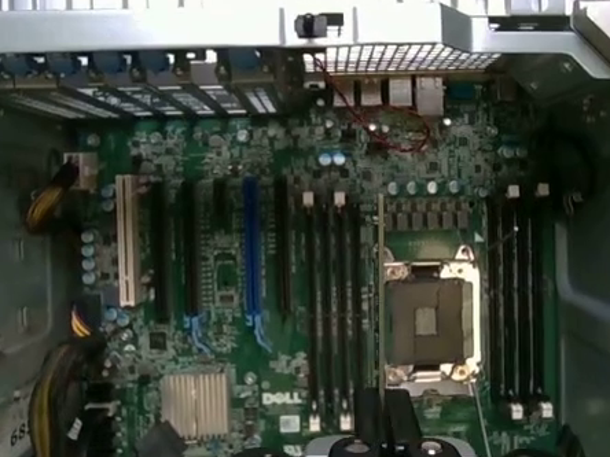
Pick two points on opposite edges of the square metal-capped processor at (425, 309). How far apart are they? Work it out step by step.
True size ≈ 5.9 cm
Edge pixels: (425, 279), (425, 364)
Size in pixels = 364 - 279 = 85 px
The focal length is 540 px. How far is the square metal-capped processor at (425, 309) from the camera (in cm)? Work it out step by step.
Distance = focal length · true size / size in pixels = 540 · 5.9 / 85 = 37.5 cm
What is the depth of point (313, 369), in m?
0.369
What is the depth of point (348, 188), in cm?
37.1
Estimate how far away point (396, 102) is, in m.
0.343
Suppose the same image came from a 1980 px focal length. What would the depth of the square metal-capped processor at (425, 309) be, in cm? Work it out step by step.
Distance = focal length · true size / size in pixels = 1980 · 5.9 / 85 = 137.4 cm
